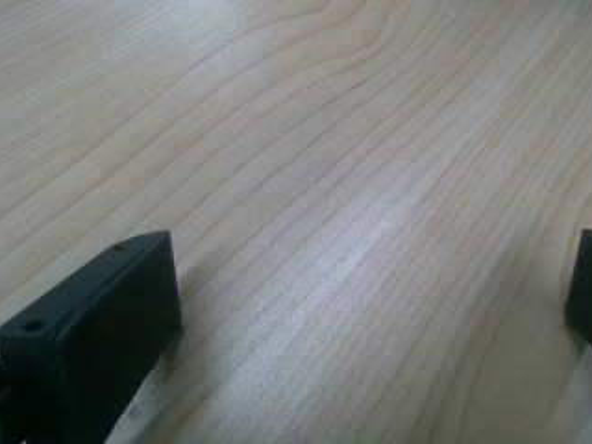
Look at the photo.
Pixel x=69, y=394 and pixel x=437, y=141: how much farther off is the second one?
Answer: Roughly 5.9 cm.
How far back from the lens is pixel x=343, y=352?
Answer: Roughly 9.3 cm.
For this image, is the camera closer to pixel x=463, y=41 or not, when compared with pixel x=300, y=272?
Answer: No.
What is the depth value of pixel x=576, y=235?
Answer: Roughly 10.1 cm.
